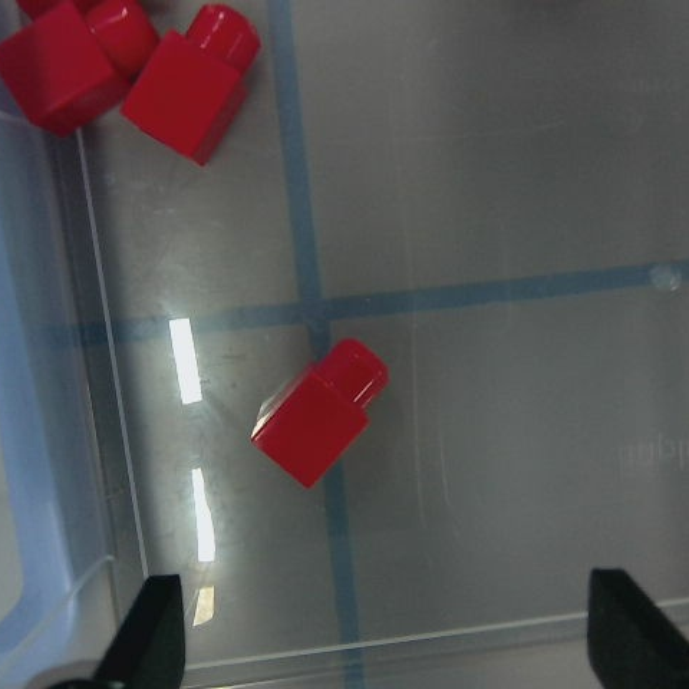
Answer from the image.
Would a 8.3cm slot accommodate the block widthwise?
yes
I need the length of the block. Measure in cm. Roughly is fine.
Best guess, 6cm.
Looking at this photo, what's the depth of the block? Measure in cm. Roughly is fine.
26cm.
